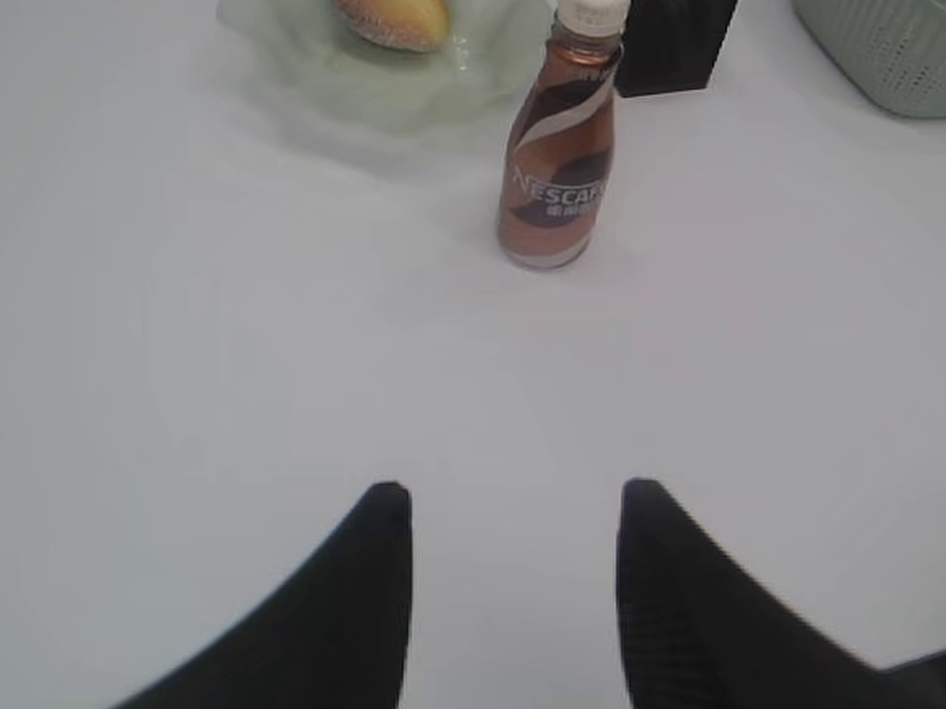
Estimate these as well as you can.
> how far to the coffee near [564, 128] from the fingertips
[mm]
314 mm
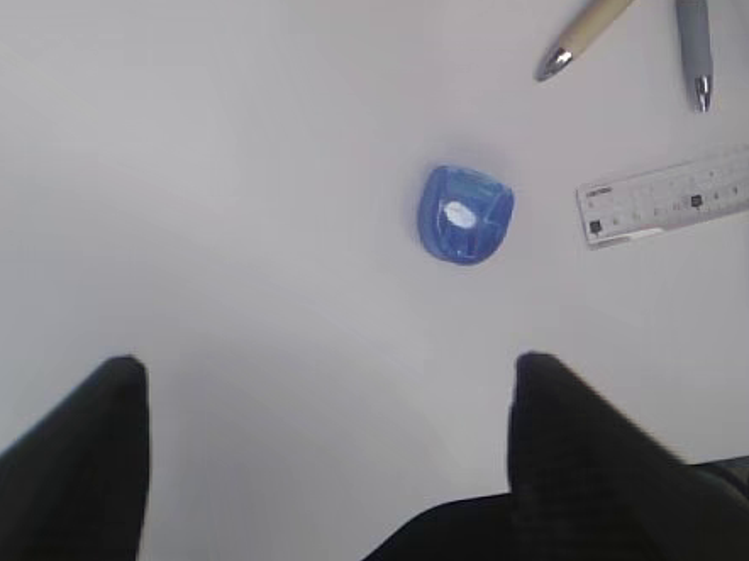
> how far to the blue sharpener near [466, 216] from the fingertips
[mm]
239 mm
